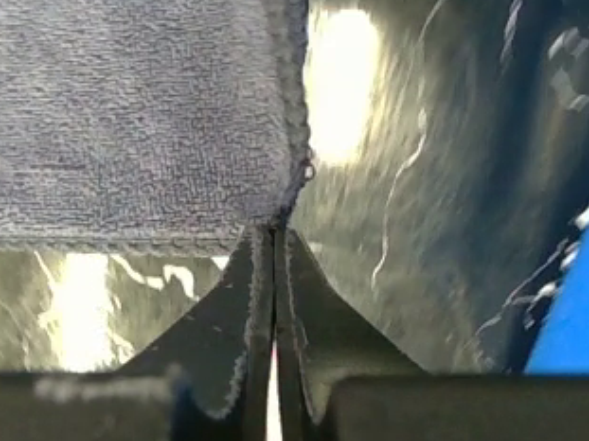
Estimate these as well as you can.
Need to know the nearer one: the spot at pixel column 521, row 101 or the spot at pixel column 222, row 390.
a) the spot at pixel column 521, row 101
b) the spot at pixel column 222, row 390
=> b
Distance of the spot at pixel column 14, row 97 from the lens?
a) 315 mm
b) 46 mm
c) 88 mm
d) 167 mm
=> d
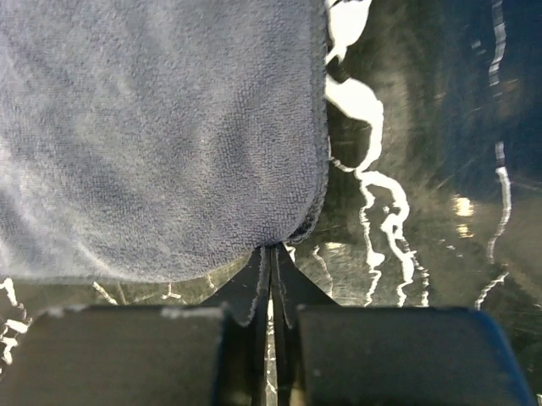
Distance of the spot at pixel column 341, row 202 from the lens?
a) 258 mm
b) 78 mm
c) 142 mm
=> c
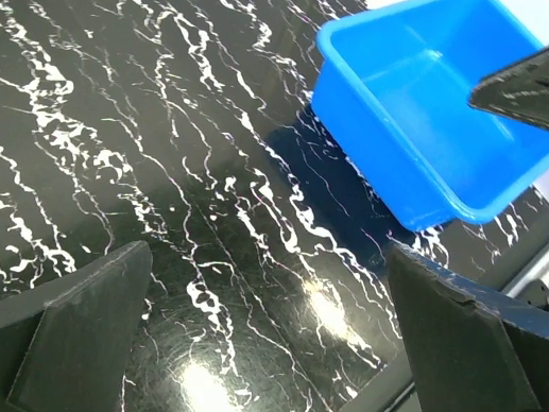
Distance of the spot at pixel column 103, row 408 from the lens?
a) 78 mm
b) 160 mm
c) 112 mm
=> c
